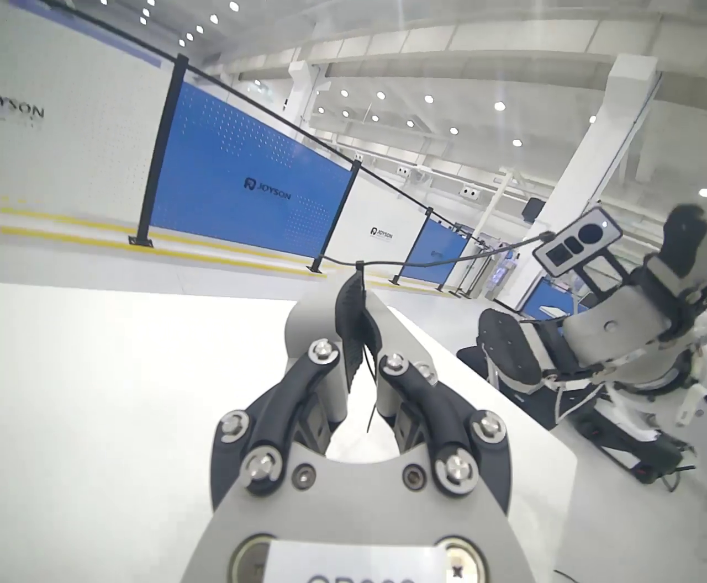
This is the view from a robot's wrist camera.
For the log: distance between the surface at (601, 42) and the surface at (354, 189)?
roughly 3.72 m
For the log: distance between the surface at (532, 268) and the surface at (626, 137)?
roughly 1.92 m
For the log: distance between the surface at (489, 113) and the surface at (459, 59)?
roughly 1.04 m
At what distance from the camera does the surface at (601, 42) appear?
About 2.79 m from the camera.
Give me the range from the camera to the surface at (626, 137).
Depth: 2.82 m.
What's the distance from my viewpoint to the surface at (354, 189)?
It's 2.55 m away.
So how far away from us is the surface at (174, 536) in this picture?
0.18 m.
